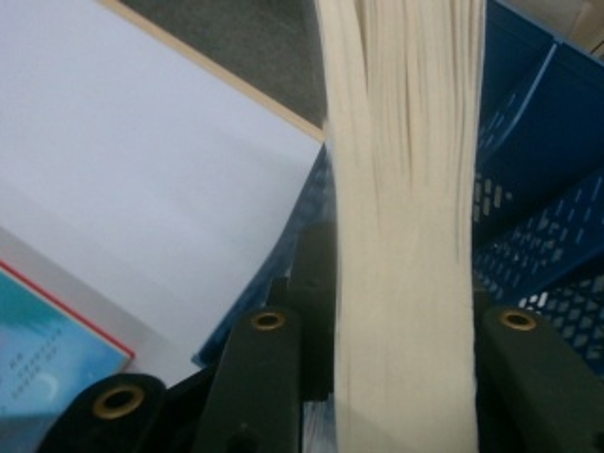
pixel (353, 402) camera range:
7 cm
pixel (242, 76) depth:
129 cm
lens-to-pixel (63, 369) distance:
34 cm
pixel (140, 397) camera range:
6 cm
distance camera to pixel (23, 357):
34 cm
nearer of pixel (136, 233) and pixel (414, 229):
pixel (414, 229)
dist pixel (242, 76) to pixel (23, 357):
110 cm
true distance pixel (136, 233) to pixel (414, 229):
41 cm
